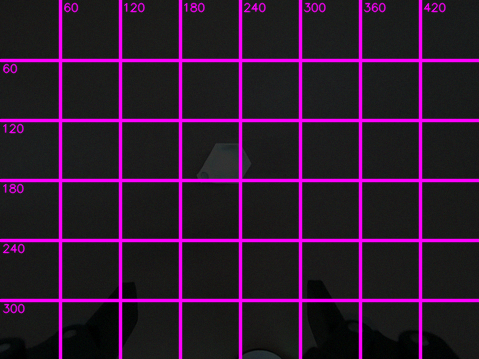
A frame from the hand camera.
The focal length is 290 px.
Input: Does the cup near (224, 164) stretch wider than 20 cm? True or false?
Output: False.
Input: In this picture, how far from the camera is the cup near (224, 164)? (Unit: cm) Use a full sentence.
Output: From the viewpoint of this photo, the cup near (224, 164) is 65.1 cm away.
